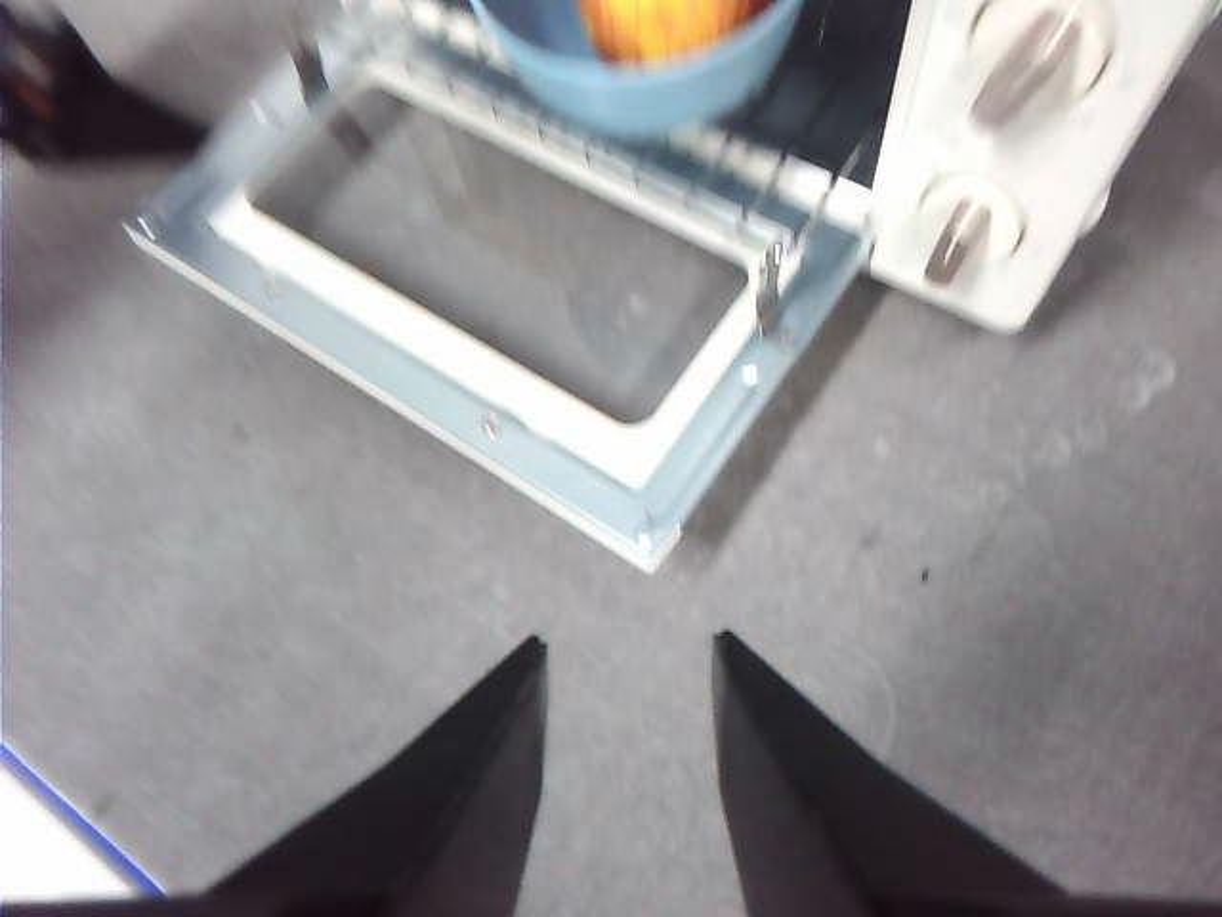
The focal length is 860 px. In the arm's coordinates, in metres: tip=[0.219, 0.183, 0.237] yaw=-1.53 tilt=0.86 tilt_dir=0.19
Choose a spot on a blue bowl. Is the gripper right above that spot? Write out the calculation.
Blue bowl: pixel (631, 104)
Going straight down, the gripper lands at: (723, 810)
Offset right in the picture ~ -0.015 m
Offset up in the picture ~ 0.215 m
Picture right, in the arm's axes = (cos(yaw), sin(yaw)) = (cos(-1.53), sin(-1.53)) = (0.041, -0.999)
Picture up, in the arm's axes = (-sin(yaw), cos(yaw)) = (0.999, 0.041)
Move = offset right * picture right + offset up * picture up = -0.015 * (0.041, -0.999) + 0.215 * (0.999, 0.041) = (0.214, 0.024) m
Goal = tip + move = (0.219, 0.183) + (0.214, 0.024) = (0.433, 0.207) m
Length of the move = sqrt(0.214**2 + 0.024**2) = 0.215 m
Lined up (within 0.02 m)? 0.215 >= 0.02, so no
